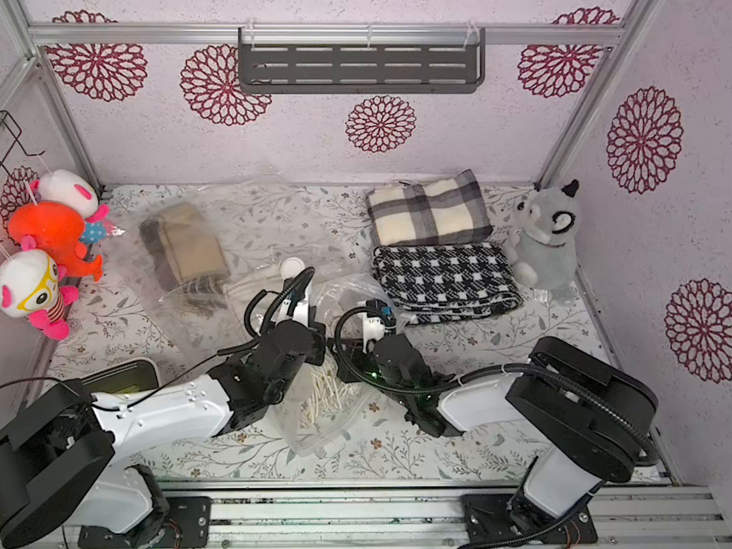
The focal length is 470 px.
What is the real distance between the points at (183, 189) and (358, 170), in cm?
46.0
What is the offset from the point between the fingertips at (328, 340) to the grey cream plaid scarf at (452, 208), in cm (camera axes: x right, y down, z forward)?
30.0, -26.1, 19.9
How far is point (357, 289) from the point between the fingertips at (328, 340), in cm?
14.3
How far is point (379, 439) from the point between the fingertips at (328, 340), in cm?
19.3
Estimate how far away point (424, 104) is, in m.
1.103
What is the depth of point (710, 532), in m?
0.748
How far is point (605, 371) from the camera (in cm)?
50.0
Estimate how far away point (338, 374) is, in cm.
81.1
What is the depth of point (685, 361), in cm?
83.8
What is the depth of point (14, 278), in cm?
81.7
